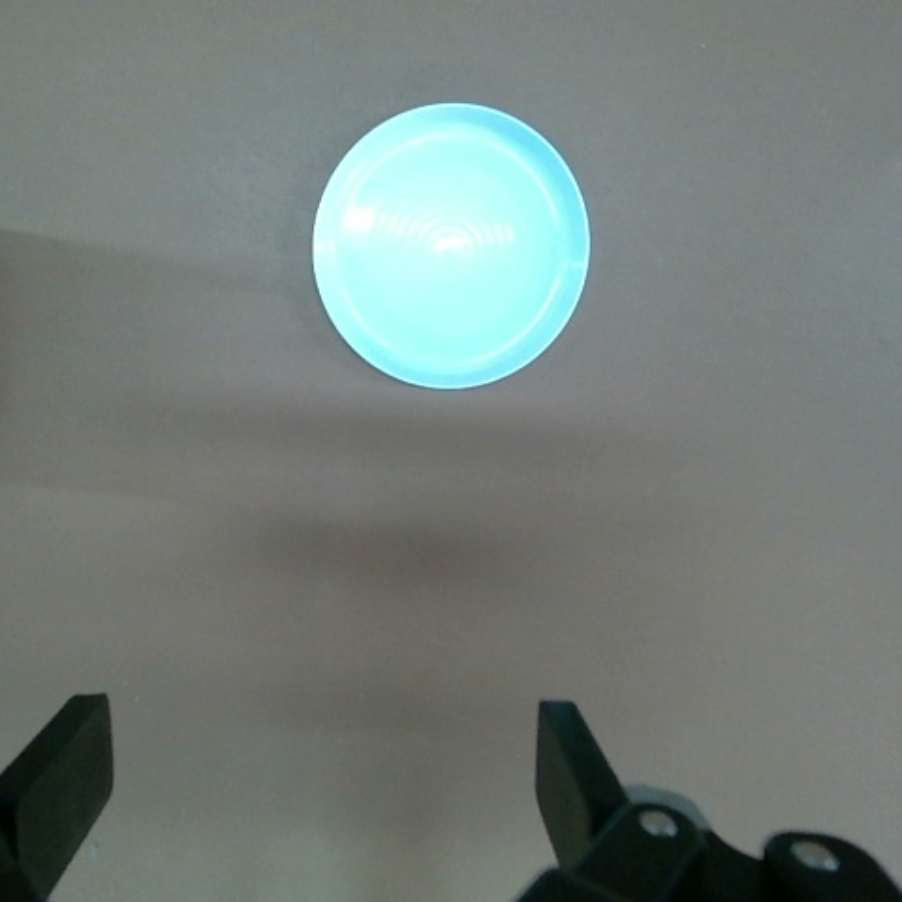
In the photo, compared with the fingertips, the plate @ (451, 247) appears higher.
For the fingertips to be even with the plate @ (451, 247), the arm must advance 354 millimetres.
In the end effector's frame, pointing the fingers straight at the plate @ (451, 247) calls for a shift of 64 millimetres to the right and 161 millimetres up.
